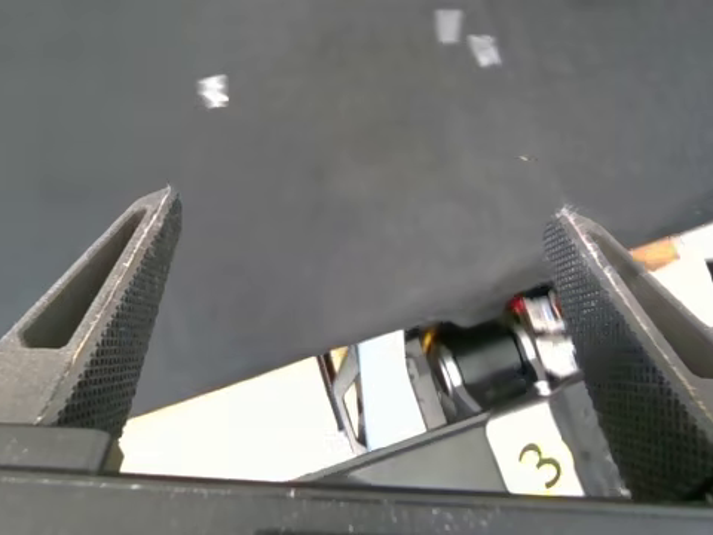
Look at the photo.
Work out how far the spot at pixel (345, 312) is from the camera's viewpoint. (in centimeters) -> Close to 39.1 centimeters.
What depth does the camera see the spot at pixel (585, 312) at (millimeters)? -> Its depth is about 105 millimeters.
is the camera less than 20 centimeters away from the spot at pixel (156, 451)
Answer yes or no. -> No.
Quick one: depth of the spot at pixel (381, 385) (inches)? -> Somewhere near 15.4 inches.
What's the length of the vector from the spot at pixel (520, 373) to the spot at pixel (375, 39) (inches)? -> Best guess: 12.0 inches.
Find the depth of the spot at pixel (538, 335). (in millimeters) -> Close to 406 millimeters.
